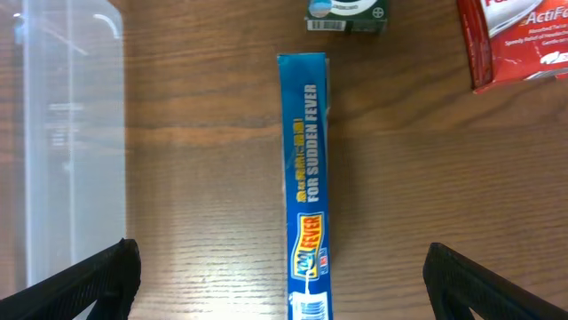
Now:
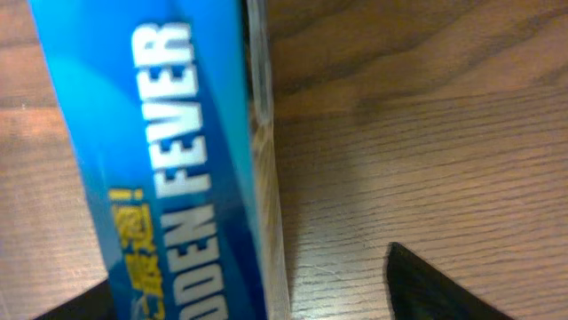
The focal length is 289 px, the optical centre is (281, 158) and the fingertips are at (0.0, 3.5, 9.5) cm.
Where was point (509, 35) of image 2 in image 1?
[439, 102]
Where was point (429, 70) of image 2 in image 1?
[398, 117]
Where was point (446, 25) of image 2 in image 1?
[406, 96]
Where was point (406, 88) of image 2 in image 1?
[386, 126]
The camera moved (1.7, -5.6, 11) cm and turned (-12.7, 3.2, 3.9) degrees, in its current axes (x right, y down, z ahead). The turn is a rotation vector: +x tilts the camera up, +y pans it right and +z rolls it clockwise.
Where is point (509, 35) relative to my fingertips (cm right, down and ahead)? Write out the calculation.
Match in image 1: (439, 102)
Lens distortion: small
With the camera's turn undone = (439, 102) rotated by (12.7, -3.2, -3.9) degrees = (423, 23)
Shift in x = 423 - 509 = -86 px
Pixels from centre = 423 - 281 = 142 px
Depth = (focal length × move right - pixels from centre × move ahead) / shift = (289 × 1.7 - 142 × 11) / (-86) = (491.3 - 1562) / (-86) = -1070.7 / (-86) = 12.5 cm
Right of the camera ≈ 10.0 cm
Down from the camera ≈ -5.4 cm
Offset = (right, down, depth) - fingertips = (10.0, -5.4, 12.5) - (0.0, 3.5, 9.5) = (10.0, -8.9, 3.0) cm
Between the fingers? no
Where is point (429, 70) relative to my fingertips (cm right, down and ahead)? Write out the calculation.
Match in image 1: (398, 117)
Lens distortion: small
With the camera's turn undone = (398, 117) rotated by (12.7, -3.2, -3.9) degrees = (381, 42)
Shift in x = 381 - 429 = -48 px
Pixels from centre = 381 - 281 = 100 px
Depth = (focal length × move right - pixels from centre × move ahead) / shift = (289 × 1.7 - 100 × 11) / (-48) = (491.3 - 1100) / (-48) = -608.7 / (-48) = 12.7 cm
Right of the camera = (x - centre x) × depth / focal length = (429 - 281) × 12.7 / 289 = 6.5 cm
Down from the camera = (y - centre y) × depth / focal length = (70 - 158) × 12.7 / 289 = -3.9 cm
Offset = (right, down, depth) - fingertips = (6.5, -3.9, 12.7) - (0.0, 3.5, 9.5) = (6.5, -7.4, 3.2) cm
Between the fingers? no
